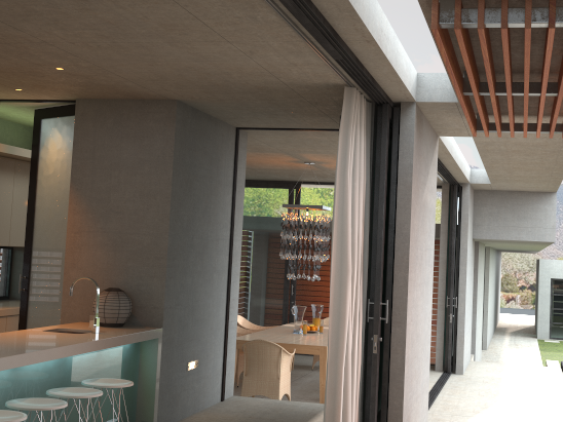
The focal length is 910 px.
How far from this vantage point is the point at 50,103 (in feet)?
29.0

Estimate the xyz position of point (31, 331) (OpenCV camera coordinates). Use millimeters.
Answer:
(-1988, 953, 7312)

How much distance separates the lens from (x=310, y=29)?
5.14 metres

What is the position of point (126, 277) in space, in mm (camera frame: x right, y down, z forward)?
(-1389, 598, 8229)

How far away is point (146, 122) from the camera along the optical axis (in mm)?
8268

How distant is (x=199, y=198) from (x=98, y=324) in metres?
1.93

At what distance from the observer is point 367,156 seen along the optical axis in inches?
301

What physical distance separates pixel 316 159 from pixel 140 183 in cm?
504

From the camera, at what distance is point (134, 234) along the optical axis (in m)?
8.23

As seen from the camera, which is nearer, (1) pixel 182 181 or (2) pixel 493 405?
(1) pixel 182 181

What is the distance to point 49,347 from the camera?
20.6 ft

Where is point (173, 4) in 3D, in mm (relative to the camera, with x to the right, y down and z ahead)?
(-592, -1130, 4940)

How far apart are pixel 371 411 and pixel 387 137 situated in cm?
225

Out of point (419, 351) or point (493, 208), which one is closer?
point (419, 351)

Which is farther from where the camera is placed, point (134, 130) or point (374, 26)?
point (134, 130)

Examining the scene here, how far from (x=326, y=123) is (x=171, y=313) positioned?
2.52 meters

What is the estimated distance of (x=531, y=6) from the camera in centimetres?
429

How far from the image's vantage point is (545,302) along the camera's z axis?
104ft

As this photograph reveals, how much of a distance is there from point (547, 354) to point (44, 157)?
20197 mm

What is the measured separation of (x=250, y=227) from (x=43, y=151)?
8523 mm

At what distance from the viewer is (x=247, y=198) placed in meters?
17.4

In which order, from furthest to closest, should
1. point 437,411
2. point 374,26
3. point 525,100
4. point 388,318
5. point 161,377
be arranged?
point 437,411 → point 161,377 → point 388,318 → point 525,100 → point 374,26

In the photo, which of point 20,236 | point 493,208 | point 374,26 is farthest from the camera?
point 493,208
